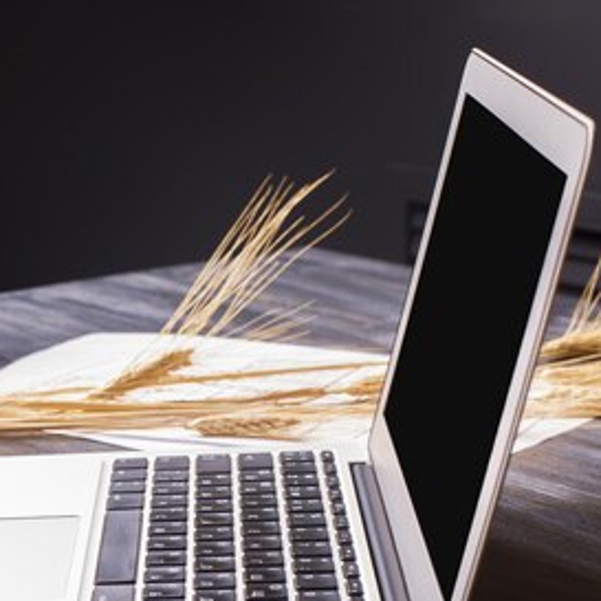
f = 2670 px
the laptop z distance from camera: 40.1 inches
